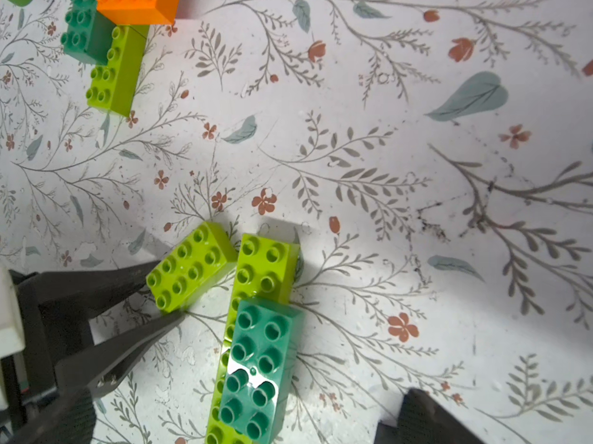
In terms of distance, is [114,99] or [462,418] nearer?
[462,418]

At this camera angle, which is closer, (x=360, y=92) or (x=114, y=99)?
(x=360, y=92)

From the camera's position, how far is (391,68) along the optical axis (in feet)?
0.63

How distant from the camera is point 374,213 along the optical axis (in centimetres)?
19.0

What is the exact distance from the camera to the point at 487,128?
0.18 metres

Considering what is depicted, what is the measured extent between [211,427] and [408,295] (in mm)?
140

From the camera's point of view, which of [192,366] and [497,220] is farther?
[192,366]

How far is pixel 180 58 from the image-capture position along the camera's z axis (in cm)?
24.5

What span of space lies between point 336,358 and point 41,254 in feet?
0.99

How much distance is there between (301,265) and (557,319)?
0.12 metres

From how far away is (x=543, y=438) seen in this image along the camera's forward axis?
0.529 feet

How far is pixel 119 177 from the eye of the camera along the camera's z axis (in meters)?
0.26

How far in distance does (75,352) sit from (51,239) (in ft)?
0.52

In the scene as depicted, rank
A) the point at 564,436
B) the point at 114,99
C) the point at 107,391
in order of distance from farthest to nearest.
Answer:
1. the point at 114,99
2. the point at 107,391
3. the point at 564,436

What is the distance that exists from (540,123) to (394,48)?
7.9 cm

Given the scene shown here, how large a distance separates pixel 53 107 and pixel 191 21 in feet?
0.59

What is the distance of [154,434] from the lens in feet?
0.76

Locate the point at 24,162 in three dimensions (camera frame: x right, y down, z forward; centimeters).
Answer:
(-30.0, -6.1, 31.0)

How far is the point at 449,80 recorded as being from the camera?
183mm

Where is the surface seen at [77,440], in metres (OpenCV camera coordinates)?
(-0.061, 0.057, 0.079)

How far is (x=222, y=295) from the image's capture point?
219 mm

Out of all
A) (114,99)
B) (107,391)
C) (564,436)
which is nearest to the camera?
(564,436)

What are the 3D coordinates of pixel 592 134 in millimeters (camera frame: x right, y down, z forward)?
(128, -36, 164)
